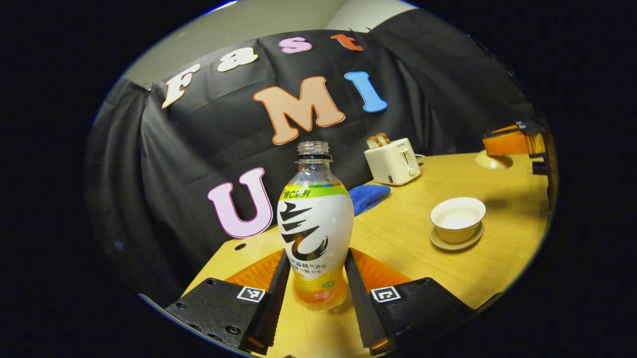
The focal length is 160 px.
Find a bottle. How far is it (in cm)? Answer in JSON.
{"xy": [315, 208], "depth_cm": 9.6}
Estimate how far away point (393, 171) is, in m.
0.475
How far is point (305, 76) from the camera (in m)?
0.589
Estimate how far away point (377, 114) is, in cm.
70.5
